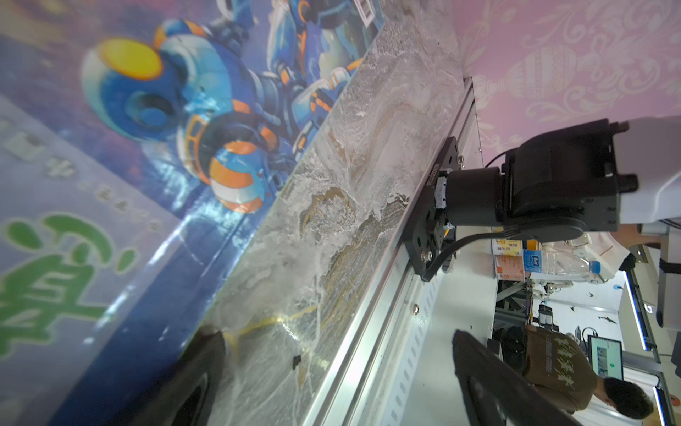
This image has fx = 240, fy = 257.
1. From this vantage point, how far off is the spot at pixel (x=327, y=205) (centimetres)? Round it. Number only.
15
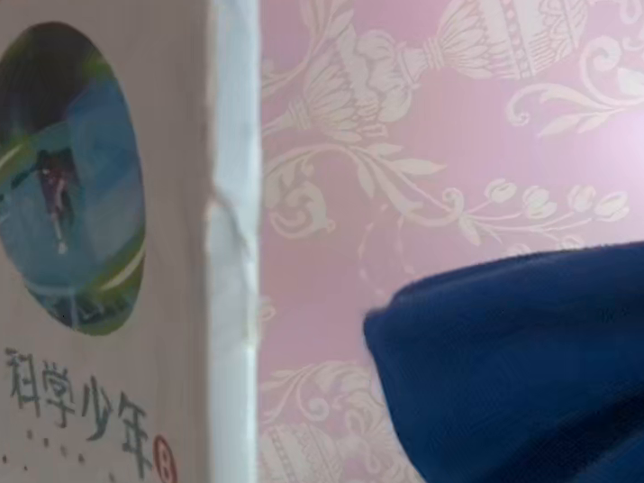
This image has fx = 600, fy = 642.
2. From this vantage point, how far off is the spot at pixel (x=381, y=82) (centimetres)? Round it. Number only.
45
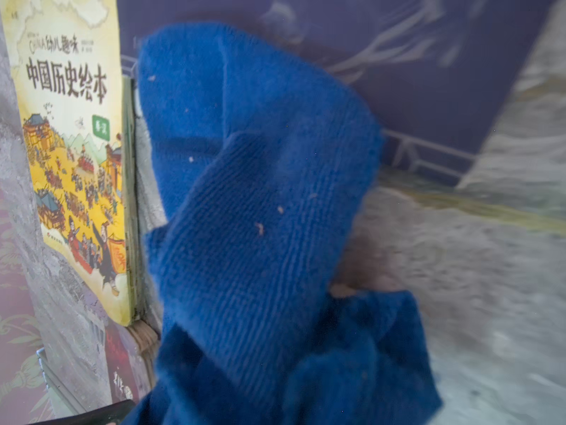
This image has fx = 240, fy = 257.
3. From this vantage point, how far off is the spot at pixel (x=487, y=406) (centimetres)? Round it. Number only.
8
